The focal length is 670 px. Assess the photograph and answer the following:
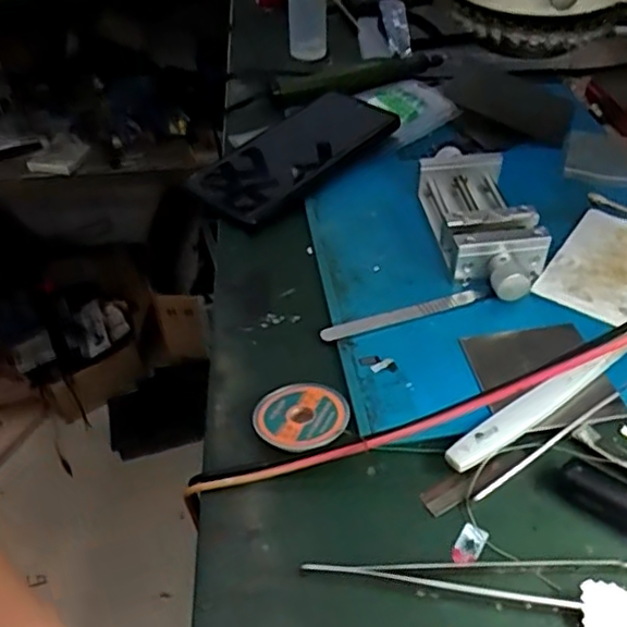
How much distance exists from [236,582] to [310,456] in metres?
0.062

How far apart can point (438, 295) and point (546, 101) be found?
280 mm

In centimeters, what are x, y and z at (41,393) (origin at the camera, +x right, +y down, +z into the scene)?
(-51.0, 15.0, 125.6)

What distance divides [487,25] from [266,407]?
0.216 m

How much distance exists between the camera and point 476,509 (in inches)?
11.70

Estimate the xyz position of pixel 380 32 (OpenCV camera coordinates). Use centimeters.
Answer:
(6.2, -26.1, 61.9)

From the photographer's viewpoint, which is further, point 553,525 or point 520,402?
point 520,402

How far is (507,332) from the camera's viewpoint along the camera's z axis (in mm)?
377

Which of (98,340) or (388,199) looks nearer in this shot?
(388,199)

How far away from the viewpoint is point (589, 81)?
0.581 m

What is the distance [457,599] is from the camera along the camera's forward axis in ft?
0.885

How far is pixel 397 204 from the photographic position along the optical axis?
1.521ft

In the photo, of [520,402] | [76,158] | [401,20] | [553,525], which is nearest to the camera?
[553,525]

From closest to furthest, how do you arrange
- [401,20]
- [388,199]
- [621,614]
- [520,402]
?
[621,614], [520,402], [388,199], [401,20]

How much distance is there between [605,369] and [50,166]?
817 mm

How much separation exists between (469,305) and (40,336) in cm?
106.7

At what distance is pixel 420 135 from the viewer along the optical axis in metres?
0.513

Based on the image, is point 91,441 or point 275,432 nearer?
point 275,432

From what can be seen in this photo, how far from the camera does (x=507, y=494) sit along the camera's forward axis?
301mm

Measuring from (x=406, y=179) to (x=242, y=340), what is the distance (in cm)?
18.6

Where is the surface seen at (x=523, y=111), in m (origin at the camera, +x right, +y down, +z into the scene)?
(0.180, -0.174, 0.575)

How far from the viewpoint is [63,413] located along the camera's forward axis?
1.268 metres

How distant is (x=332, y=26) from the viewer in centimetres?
63.9
